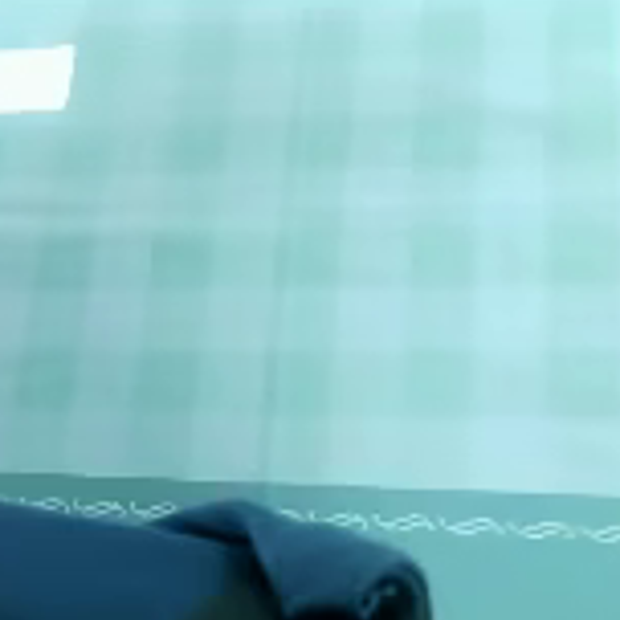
Operator: What's the depth of the spot at (613, 218) in this frame? Say it as you would aloud.
Robot: fifty-six centimetres
Operator: What's the depth of the spot at (83, 104) in this frame? Say it as you would aloud.
Robot: sixty-six centimetres
Operator: What's the depth of the spot at (222, 385) in this frame? Say it as you would aloud.
Robot: fifty-six centimetres
Operator: What's the depth of the spot at (218, 458) in this frame? Say it as you would aloud.
Robot: fifty-four centimetres
Operator: What's the depth of the spot at (71, 393) in this frame? Say it as you would aloud.
Robot: fifty-seven centimetres
